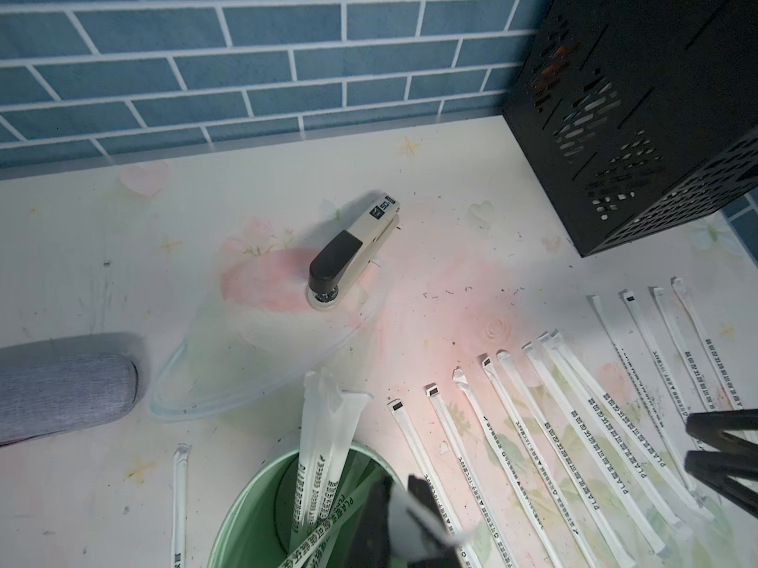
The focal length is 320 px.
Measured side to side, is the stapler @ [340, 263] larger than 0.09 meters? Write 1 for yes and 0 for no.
0
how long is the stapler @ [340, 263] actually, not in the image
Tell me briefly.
close to 0.148 meters
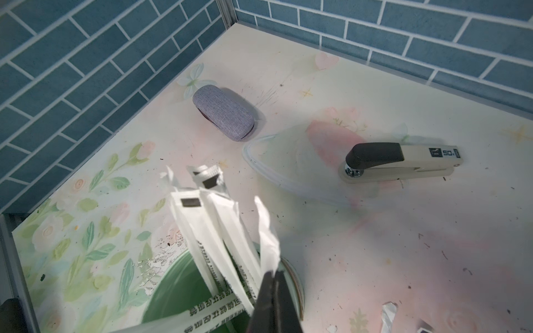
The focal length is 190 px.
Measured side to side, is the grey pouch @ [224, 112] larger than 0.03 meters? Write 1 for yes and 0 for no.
1
